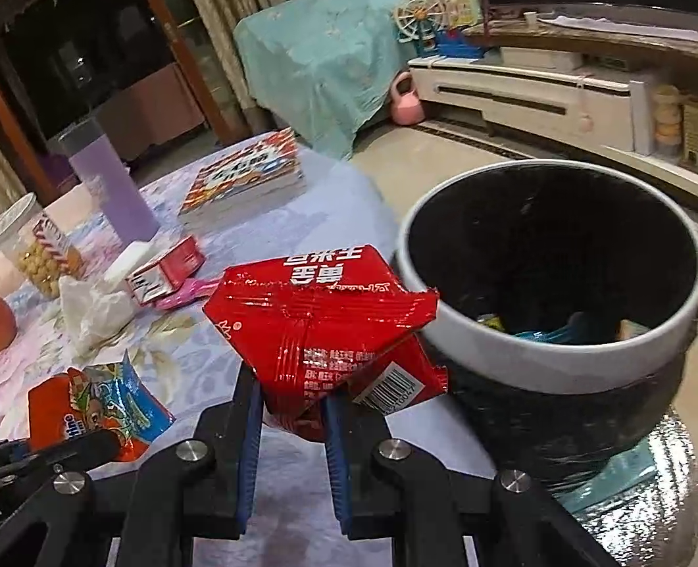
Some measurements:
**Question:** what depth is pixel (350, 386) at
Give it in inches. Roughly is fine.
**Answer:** 4 in.

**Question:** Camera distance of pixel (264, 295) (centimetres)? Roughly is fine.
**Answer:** 12 cm.

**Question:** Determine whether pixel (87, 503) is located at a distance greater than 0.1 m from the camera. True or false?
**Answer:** False.

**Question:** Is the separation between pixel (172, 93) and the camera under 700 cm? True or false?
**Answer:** True.

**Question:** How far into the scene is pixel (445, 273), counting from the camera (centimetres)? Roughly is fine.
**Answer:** 30 cm.

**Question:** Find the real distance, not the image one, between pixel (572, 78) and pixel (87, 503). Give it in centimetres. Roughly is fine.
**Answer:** 136 cm.

